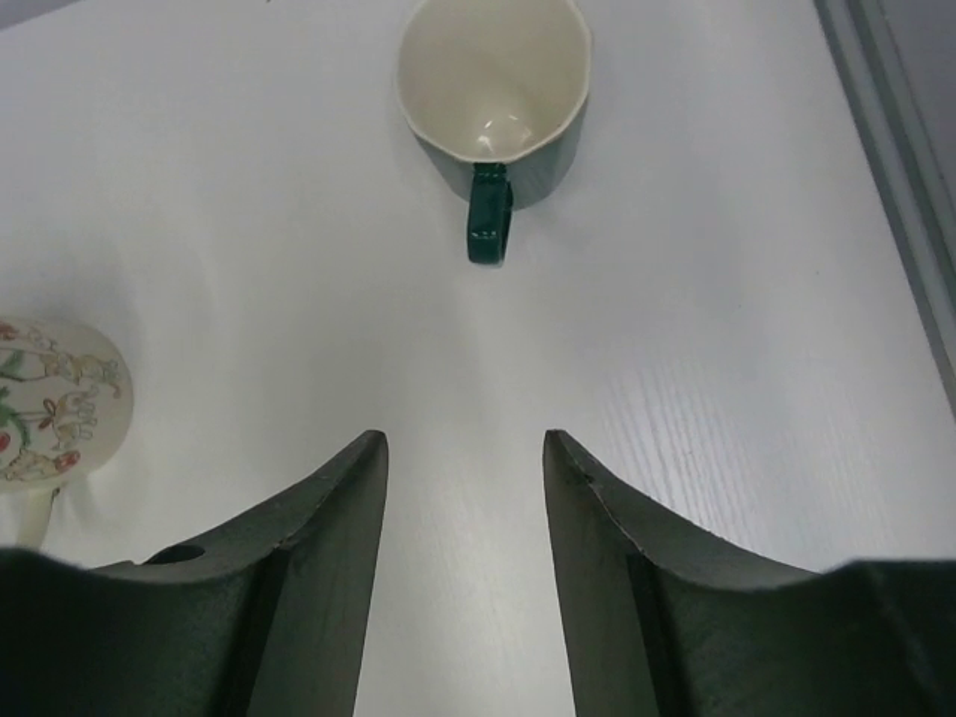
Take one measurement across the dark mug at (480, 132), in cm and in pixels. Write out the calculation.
True span ≈ 6.5 cm
Endpoints: (414, 132), (574, 132)
Span in pixels = 574 - 414 = 160 px
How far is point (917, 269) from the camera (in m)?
0.321
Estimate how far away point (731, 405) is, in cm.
32.6
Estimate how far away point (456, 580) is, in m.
0.338
